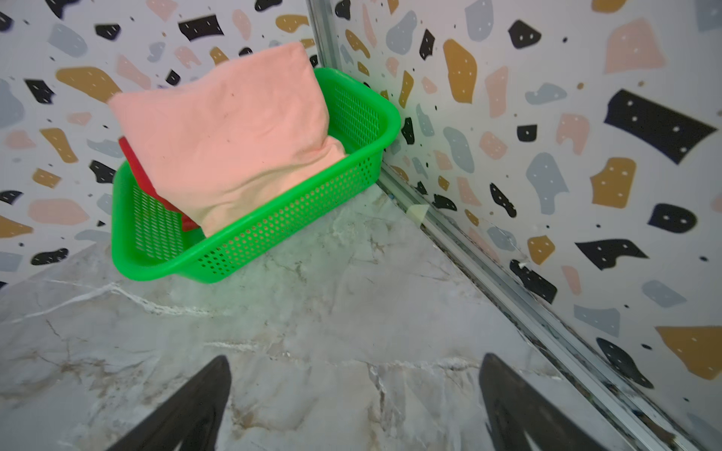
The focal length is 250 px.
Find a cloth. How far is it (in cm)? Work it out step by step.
Location: (229, 138)
Endpoints: (147, 173), (317, 82)
Span in pixels = √((317 − 147)² + (173 − 82)²) = 193 px
Real span ≈ 22.3 cm
Depth = focal length × real span / span in pixels = 250 × 22.3 / 193 = 28.9 cm
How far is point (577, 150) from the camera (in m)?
0.204
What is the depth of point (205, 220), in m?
0.330
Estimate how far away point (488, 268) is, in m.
0.339
